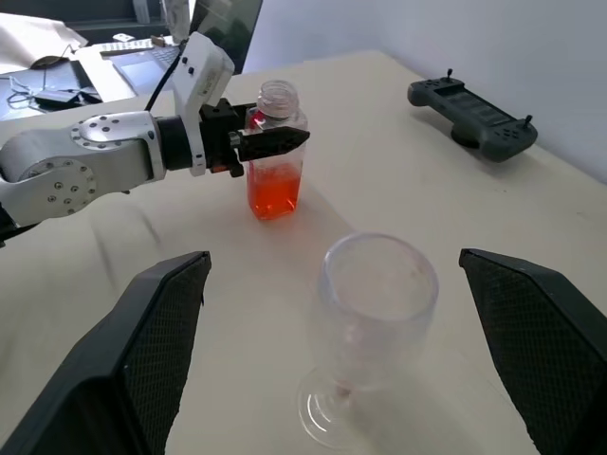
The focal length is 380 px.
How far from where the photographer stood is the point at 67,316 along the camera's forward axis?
0.336m

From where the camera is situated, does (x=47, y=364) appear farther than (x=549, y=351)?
Yes

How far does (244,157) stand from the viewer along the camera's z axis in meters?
0.359

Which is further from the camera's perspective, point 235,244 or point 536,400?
point 235,244

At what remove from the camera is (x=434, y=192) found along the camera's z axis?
1.661 feet

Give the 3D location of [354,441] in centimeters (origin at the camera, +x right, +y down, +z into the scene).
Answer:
(4.1, 16.2, 28.0)

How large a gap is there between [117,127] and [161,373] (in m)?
0.309

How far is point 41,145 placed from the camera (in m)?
0.290

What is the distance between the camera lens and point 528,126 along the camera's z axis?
0.532m

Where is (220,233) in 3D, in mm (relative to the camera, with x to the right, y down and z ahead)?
(-91, 7, 426)

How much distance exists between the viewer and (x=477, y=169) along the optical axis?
55.1 centimetres

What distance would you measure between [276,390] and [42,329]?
21.5 cm

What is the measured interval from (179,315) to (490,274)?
0.240 ft

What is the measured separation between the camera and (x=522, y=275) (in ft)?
0.254

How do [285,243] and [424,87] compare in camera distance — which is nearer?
[285,243]

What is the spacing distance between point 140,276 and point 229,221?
36.5cm

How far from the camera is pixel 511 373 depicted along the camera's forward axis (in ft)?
0.262

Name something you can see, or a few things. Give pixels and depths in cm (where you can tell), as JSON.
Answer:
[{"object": "bottle", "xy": [275, 161], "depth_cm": 39.1}, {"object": "drink", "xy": [273, 194], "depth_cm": 42.8}, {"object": "wine glass", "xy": [375, 323]}]
